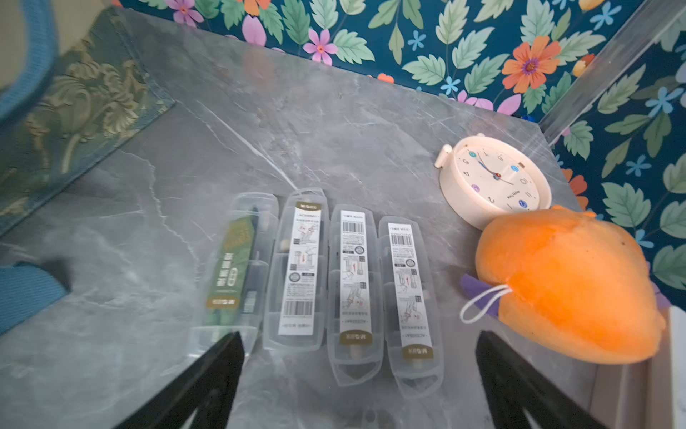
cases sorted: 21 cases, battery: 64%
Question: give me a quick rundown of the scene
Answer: Several clear plastic cases with labels are lined up on a grey marble-look surface. A small round clock and a plush-looking item sit to the right, with floral wallpaper behind. Dark gripper fingers show at the bottom edge.

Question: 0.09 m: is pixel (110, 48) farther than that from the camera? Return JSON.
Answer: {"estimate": true}

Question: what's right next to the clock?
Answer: A rounded, fuzzy plush-looking item is right next to the clock.

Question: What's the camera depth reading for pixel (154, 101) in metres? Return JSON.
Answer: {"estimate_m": 0.28}

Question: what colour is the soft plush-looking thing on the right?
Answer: It's orange.

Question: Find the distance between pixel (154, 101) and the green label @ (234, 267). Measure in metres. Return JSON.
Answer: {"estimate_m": 0.24}

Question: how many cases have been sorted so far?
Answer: 21 cases have been sorted so far.

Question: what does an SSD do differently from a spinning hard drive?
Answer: An SSD stores data in flash memory chips with no moving parts, so it's usually much faster.

